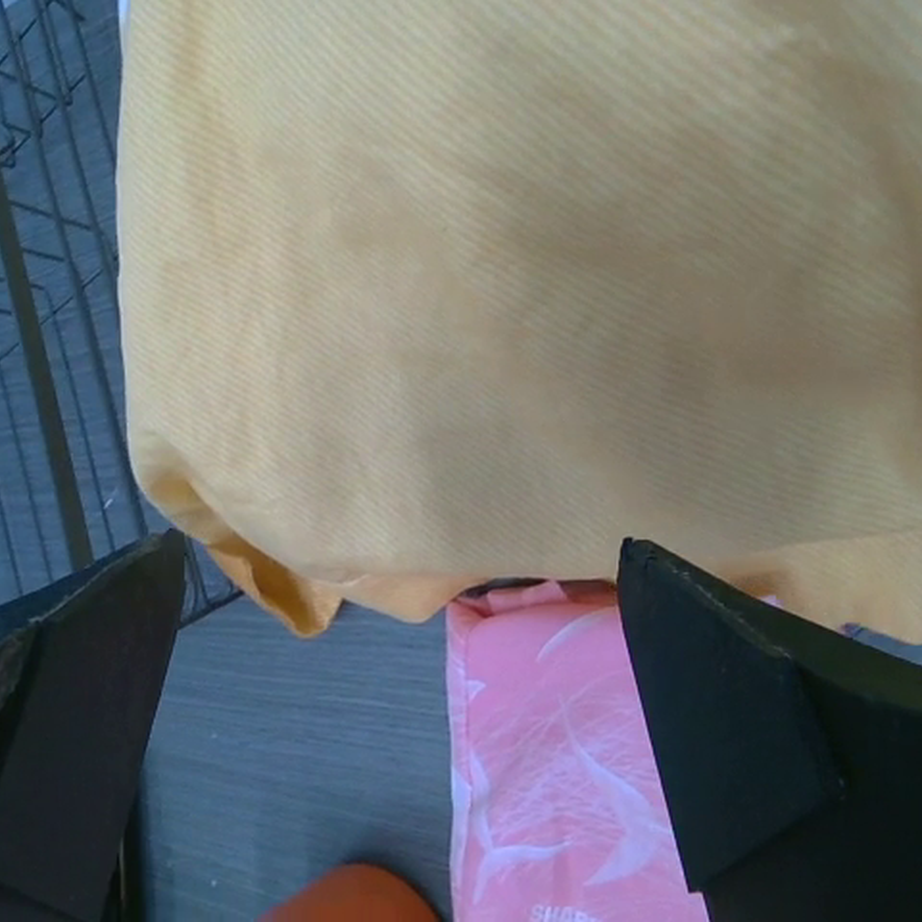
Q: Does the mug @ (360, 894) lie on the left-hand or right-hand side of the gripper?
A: left
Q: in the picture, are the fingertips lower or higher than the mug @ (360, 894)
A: higher
